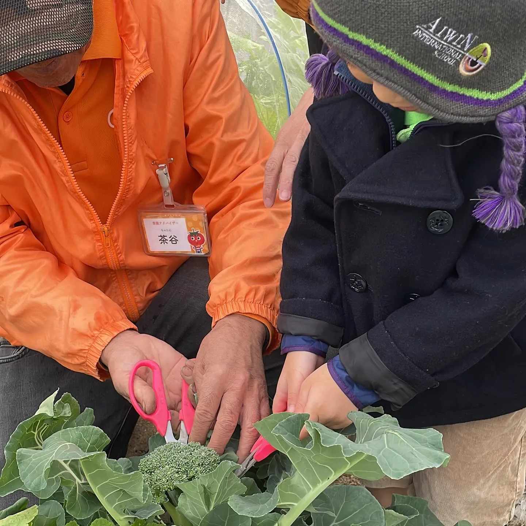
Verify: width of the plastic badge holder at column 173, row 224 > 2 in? Yes
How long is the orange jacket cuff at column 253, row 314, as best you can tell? Roughly 3.7 in.
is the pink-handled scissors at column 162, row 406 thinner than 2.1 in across No
